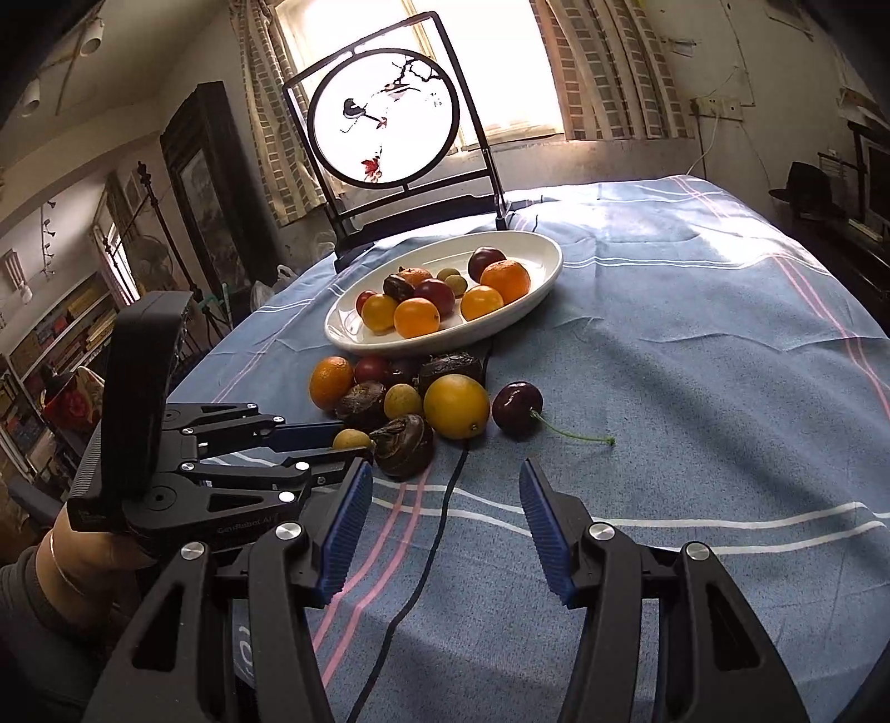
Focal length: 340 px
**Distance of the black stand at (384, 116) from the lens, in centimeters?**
The black stand at (384, 116) appears at a camera distance of 49.6 cm.

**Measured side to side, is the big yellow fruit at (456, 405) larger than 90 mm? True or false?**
False.

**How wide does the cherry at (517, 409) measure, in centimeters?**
The real-world width of the cherry at (517, 409) is close to 2.3 cm.

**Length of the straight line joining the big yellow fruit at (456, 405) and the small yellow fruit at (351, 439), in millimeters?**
The distance separating the big yellow fruit at (456, 405) and the small yellow fruit at (351, 439) is roughly 71 mm.

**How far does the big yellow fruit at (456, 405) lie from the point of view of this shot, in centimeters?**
The big yellow fruit at (456, 405) sits 18.9 cm from the camera.

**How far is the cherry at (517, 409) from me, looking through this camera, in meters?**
The z-distance from the camera to the cherry at (517, 409) is 0.184 m.

